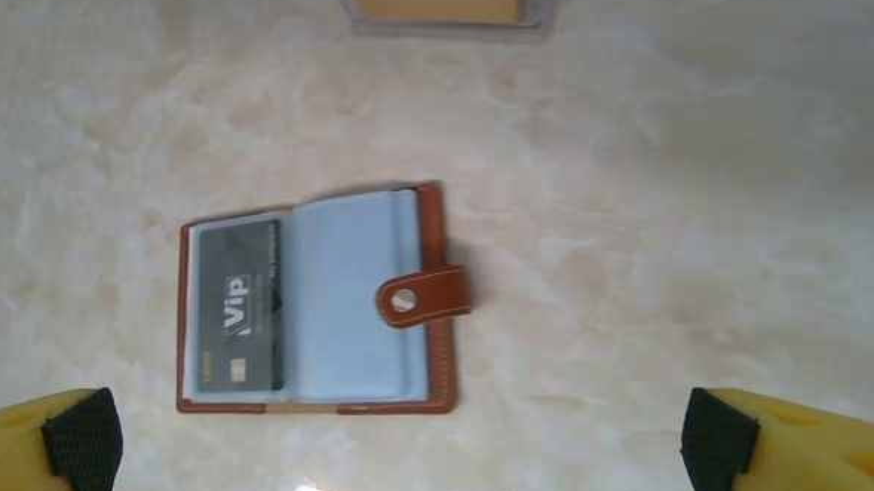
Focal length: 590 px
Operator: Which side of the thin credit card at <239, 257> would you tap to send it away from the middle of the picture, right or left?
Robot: right
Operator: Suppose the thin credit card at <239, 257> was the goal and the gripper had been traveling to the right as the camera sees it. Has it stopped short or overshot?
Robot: overshot
